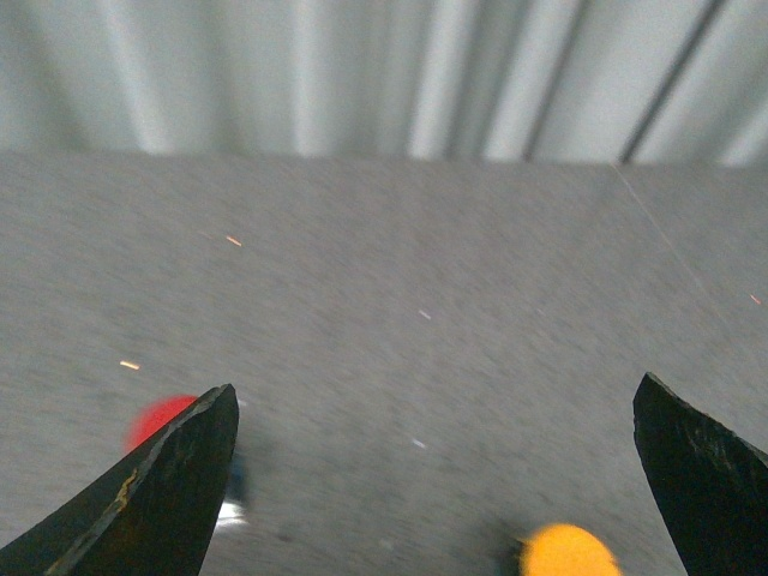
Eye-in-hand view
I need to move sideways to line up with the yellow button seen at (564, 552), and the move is 2.5 inches right.
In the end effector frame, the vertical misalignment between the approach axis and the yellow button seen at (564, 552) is 4.8 inches down.
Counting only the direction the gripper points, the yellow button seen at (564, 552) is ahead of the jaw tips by 1.4 inches.
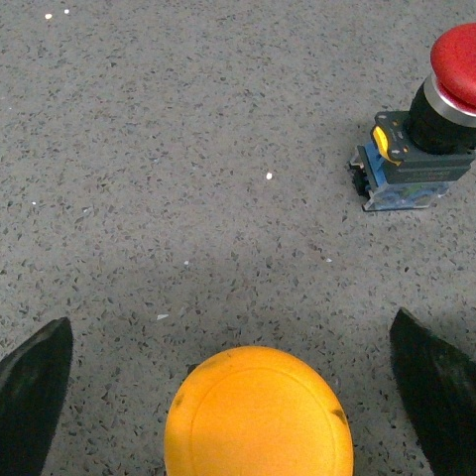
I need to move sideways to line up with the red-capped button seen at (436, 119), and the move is 3.2 inches right.
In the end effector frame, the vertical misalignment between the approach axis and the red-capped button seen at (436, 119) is 1.4 inches up.
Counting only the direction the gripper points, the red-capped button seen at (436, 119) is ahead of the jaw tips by 2.7 inches.
